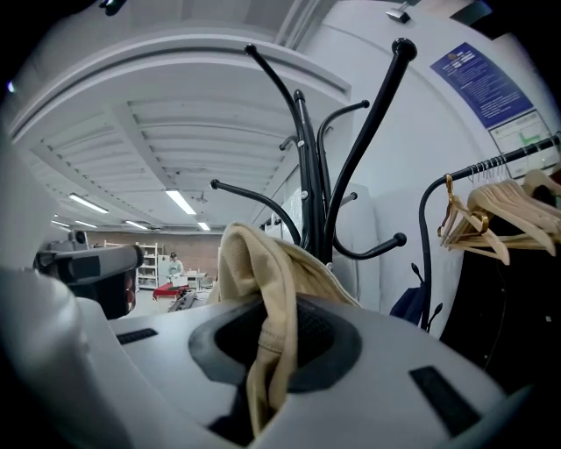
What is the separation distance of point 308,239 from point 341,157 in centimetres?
102.1

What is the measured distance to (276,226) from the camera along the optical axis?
960mm

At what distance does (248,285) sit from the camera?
9.1 centimetres

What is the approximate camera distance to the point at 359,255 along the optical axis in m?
0.17

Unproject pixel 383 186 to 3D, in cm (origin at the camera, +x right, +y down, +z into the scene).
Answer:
(57.0, -21.6, 61.0)

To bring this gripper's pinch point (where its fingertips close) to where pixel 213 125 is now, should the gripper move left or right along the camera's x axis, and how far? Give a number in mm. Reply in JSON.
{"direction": "left", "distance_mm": 673}

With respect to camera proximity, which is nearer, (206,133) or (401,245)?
(401,245)

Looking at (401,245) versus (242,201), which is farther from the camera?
(242,201)

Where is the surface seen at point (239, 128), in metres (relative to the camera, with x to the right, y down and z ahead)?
(-0.424, -1.006, 1.163)

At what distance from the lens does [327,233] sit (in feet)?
0.53

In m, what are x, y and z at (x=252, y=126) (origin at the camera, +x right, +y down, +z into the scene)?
(-0.285, -1.017, 1.165)

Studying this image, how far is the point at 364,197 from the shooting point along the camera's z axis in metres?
0.59

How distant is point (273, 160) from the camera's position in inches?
69.14

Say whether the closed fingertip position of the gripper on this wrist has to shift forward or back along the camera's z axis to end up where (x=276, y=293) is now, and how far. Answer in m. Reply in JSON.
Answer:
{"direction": "back", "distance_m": 0.028}

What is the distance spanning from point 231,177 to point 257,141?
0.92 m

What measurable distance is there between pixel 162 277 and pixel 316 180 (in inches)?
229.51

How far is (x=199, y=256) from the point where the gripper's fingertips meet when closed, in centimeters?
524.2

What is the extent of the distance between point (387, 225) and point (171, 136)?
2088 mm

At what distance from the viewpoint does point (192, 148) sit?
131.1 centimetres

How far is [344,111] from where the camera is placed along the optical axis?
216 mm

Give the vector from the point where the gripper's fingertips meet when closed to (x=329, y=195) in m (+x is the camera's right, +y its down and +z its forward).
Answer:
(0.078, -0.097, 0.079)

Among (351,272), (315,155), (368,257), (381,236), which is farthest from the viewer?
(381,236)

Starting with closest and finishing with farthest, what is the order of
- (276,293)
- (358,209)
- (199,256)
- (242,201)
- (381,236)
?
(276,293), (358,209), (381,236), (242,201), (199,256)

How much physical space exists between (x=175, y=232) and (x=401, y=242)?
17.942 feet

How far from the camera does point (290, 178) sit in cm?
179.9

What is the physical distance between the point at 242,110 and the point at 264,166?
0.91 m

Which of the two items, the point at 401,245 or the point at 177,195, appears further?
the point at 177,195
